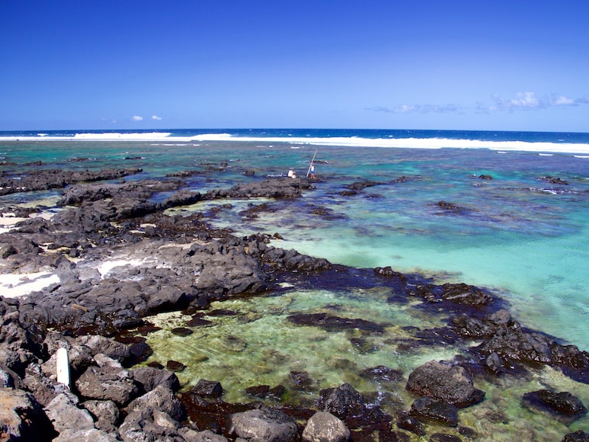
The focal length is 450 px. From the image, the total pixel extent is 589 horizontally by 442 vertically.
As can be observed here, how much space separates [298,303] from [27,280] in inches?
254

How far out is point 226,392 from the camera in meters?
7.03

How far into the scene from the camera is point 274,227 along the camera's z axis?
17.7m

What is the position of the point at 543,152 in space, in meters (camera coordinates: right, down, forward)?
(34.96, -9.67, 61.66)

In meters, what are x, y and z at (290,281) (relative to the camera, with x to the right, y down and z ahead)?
(-0.09, 1.59, 11.82)

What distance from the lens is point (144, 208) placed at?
19.8 m

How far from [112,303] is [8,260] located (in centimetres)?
439

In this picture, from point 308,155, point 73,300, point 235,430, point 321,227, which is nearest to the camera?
point 235,430

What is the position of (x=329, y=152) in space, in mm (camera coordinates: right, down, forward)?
(4822, -9409, 61141)

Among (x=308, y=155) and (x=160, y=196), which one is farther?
(x=308, y=155)

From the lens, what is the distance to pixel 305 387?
282 inches

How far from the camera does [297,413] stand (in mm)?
6499

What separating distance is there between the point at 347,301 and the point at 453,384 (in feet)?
12.7

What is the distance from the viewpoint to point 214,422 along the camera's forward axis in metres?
6.31

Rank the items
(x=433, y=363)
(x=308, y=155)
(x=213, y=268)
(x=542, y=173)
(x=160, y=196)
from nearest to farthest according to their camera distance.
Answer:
1. (x=433, y=363)
2. (x=213, y=268)
3. (x=160, y=196)
4. (x=542, y=173)
5. (x=308, y=155)

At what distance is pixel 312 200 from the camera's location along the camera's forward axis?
2411 centimetres

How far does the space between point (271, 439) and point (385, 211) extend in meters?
16.5

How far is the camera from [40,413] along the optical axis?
5.18m

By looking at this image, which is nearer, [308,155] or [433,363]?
[433,363]

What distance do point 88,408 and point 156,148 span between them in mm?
61444

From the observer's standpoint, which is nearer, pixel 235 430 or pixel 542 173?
pixel 235 430

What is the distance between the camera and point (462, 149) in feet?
221

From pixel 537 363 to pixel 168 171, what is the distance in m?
32.8
